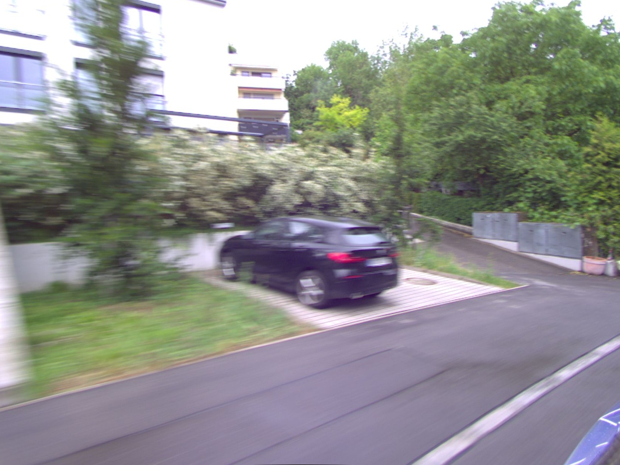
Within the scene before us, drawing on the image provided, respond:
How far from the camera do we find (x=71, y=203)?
6.42 meters

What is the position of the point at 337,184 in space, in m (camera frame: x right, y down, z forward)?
(0.85, -1.44, 11.89)

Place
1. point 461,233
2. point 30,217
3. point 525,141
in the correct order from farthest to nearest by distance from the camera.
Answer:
point 461,233
point 525,141
point 30,217

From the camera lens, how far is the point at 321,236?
6339mm

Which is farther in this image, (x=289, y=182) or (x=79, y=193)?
(x=289, y=182)

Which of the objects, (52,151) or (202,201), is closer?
(52,151)

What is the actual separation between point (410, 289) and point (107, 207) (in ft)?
18.9

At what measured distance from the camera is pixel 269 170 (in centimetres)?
994

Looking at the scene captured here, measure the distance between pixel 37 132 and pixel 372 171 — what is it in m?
8.86

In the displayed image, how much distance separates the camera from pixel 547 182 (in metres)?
14.0

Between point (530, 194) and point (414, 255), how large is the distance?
667 cm

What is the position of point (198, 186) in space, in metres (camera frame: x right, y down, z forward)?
(-2.68, -1.07, 9.20)

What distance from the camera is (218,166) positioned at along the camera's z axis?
10359mm

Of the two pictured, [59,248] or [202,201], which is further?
[202,201]

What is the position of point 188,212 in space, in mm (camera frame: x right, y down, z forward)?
(-3041, -483, 9575)

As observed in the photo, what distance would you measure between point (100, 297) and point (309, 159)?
22.7 ft

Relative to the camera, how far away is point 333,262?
5957 mm

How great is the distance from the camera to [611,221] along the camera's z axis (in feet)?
38.7

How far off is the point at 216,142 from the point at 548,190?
1179cm

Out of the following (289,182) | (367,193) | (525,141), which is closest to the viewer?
(289,182)

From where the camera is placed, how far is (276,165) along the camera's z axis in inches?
417

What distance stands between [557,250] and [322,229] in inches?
407

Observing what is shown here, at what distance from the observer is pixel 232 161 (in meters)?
9.90
